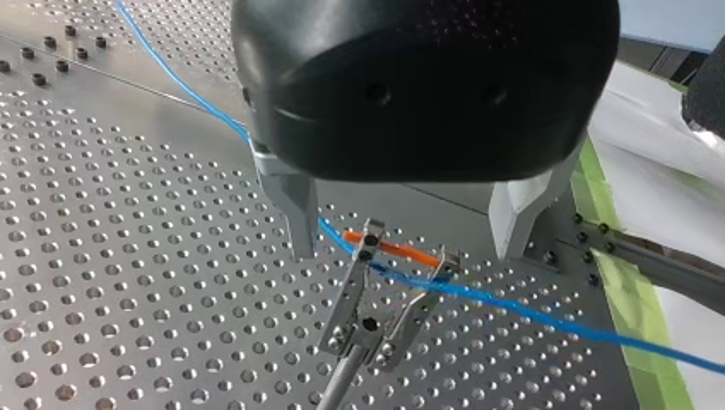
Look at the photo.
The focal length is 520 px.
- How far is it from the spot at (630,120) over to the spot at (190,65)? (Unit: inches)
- 26.4 in
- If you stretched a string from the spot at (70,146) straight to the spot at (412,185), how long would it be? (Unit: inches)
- 11.0 in
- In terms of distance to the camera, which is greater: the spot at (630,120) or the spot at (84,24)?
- the spot at (630,120)
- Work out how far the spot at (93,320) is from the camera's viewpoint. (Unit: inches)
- 11.4 in
